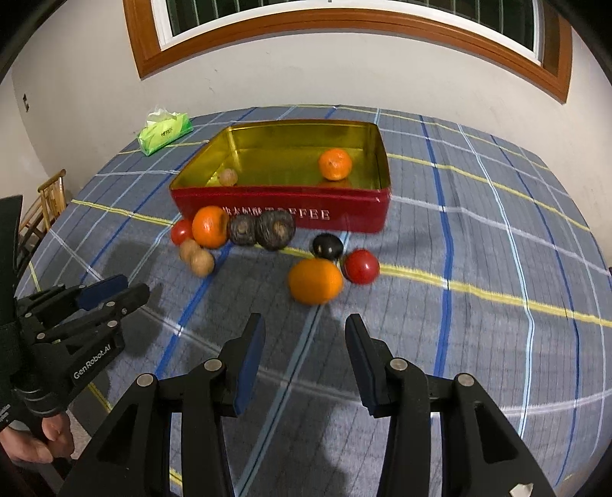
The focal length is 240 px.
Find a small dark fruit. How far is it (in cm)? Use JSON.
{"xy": [275, 226], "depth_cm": 20.4}
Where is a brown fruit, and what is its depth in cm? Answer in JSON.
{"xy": [202, 261], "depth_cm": 19.5}
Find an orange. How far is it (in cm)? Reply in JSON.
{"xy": [209, 226], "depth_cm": 20.4}
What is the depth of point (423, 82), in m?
0.454
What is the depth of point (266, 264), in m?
0.210
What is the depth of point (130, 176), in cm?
38.2
